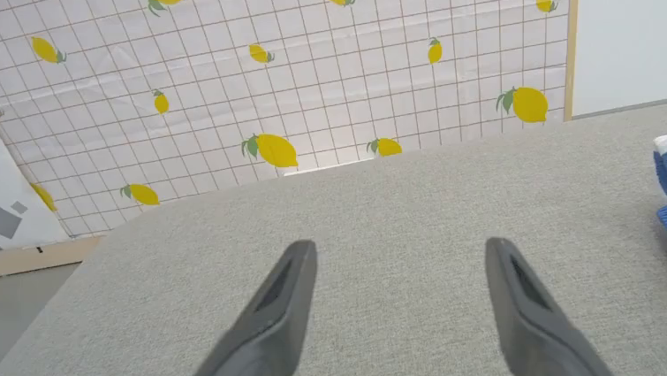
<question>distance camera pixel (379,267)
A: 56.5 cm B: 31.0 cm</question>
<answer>B</answer>
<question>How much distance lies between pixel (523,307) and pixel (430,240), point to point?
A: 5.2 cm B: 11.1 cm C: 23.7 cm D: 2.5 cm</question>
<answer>C</answer>
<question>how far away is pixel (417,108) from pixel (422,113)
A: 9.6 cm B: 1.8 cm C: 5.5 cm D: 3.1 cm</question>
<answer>B</answer>
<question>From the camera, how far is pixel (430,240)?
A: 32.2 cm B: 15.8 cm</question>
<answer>A</answer>
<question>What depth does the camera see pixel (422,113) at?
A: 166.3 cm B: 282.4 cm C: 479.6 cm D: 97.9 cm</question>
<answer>D</answer>
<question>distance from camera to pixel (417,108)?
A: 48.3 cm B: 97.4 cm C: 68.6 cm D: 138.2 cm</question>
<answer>B</answer>
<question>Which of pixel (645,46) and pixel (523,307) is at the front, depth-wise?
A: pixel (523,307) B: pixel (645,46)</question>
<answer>A</answer>
